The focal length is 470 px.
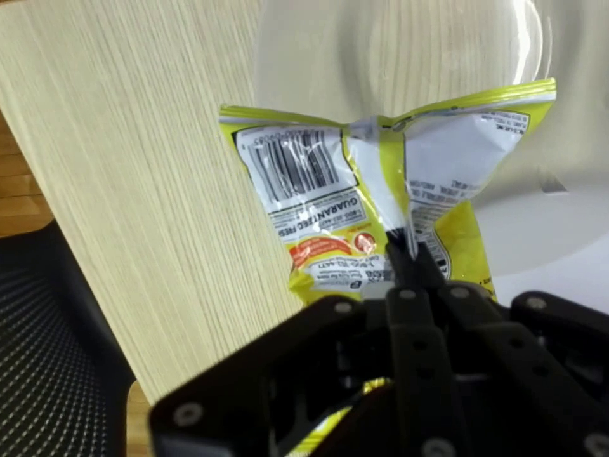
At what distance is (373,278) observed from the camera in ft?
0.558

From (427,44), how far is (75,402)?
0.740 meters

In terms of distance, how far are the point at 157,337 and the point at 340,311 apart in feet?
1.197

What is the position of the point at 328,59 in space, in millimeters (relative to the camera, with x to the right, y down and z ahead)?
(15, -106, 291)

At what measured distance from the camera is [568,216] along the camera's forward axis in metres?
0.313

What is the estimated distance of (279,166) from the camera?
16.3 centimetres

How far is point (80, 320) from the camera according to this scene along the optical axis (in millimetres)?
782

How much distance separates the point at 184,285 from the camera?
1.335 ft

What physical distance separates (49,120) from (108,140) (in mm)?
46

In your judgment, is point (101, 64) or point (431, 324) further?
point (101, 64)

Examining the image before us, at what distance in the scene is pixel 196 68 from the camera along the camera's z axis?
0.314m

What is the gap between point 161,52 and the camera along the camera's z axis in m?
0.313

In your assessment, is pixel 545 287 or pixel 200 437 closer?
pixel 200 437

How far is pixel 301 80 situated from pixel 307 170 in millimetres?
160

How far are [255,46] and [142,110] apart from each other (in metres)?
0.099

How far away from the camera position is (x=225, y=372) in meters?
0.097

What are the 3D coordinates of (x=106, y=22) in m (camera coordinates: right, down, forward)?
(-0.130, -0.135, 0.311)

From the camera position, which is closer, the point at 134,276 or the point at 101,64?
the point at 101,64

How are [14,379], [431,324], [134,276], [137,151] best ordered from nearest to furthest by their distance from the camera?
[431,324] < [137,151] < [134,276] < [14,379]

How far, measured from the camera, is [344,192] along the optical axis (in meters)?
0.161

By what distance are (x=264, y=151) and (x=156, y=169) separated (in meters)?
0.220

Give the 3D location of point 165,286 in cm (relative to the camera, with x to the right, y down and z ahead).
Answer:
(-12.1, 5.1, 41.1)

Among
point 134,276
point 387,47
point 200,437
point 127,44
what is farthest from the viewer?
point 134,276
